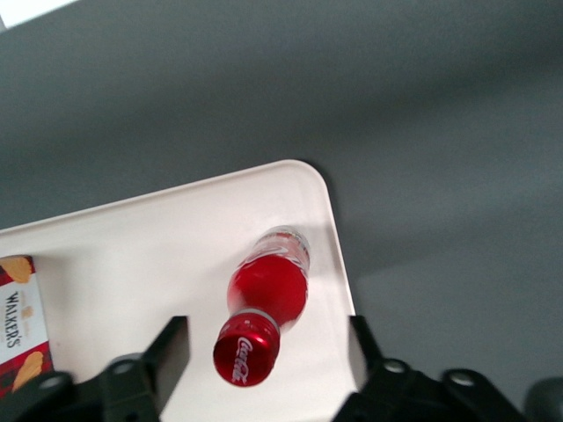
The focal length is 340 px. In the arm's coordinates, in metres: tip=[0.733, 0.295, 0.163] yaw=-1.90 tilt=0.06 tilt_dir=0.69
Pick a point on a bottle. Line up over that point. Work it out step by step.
Bottle: at (269, 294)
Going straight down, the gripper lands at: (264, 327)
Gap right in the picture ≈ -0.001 m
Gap up in the picture ≈ 0.004 m
Picture right, in the arm's axes = (cos(yaw), sin(yaw)) = (cos(-1.90), sin(-1.90)) = (-0.323, -0.946)
Picture up, in the arm's axes = (-sin(yaw), cos(yaw)) = (0.946, -0.323)
Move = gap right × picture right + gap up × picture up = -0.001 × (-0.323, -0.946) + 0.004 × (0.946, -0.323) = (0.004, 0.000) m
New position = tip + move = (0.733, 0.295) + (0.004, 0.000) = (0.737, 0.295) m
Length of the move = √(0.004² + 0.000²) = 0.004 m
Lined up already (within 0.02 m)? 0.004 < 0.02, so yes
